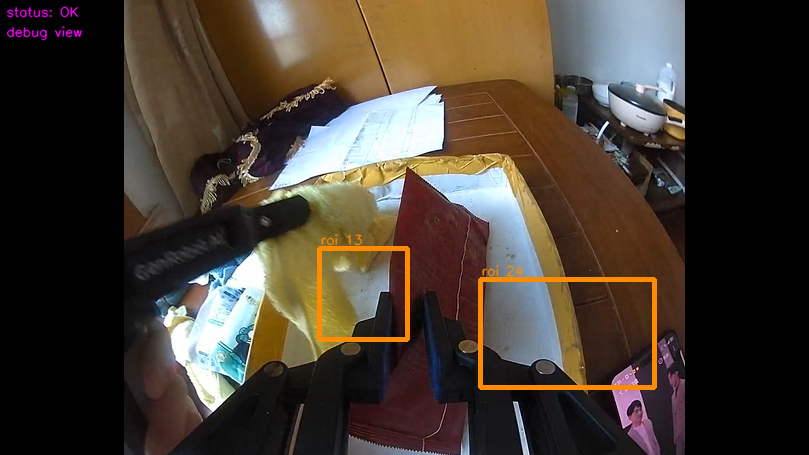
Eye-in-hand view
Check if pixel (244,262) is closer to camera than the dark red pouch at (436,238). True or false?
false
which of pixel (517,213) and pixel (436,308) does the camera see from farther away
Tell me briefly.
Pixel (517,213) is further away.
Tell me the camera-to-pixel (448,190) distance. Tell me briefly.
24.4 centimeters or so.
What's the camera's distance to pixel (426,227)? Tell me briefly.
14.4 centimeters from the camera.
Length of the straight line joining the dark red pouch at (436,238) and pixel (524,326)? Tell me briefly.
It's about 8.2 centimeters.
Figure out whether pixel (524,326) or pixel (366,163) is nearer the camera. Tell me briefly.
Going with pixel (524,326).
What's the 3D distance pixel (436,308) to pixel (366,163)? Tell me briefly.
It comes to 27.8 centimeters.
